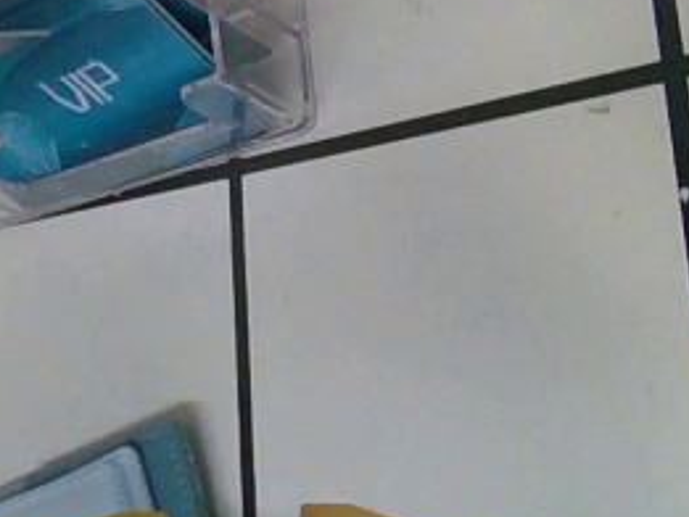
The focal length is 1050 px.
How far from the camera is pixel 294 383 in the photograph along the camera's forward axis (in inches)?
8.95

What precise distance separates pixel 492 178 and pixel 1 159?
0.13 m

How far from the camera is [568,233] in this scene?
0.20 metres

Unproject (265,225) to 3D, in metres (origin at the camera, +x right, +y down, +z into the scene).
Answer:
(-0.018, -0.008, 0.235)

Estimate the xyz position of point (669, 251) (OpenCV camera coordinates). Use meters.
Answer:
(0.054, -0.002, 0.185)

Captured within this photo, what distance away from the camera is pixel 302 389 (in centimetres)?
22.6

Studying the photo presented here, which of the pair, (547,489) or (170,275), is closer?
(547,489)

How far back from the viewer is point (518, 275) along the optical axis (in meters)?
0.20

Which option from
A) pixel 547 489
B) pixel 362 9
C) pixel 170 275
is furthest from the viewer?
pixel 170 275

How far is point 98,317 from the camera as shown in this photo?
0.863ft

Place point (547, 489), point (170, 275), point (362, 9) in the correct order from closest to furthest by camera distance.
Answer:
point (547, 489) → point (362, 9) → point (170, 275)

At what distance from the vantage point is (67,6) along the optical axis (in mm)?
208

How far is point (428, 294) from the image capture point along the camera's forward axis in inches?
8.30

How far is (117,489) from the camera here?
0.794 feet

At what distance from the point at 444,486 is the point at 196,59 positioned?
0.10m

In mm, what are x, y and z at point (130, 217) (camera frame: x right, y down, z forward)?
(-54, -10, 260)

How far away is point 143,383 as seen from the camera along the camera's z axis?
0.25 meters

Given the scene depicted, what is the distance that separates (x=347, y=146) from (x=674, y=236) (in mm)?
70

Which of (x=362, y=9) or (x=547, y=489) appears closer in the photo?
(x=547, y=489)

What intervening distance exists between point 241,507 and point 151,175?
0.268 feet

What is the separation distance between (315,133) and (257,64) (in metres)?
0.02
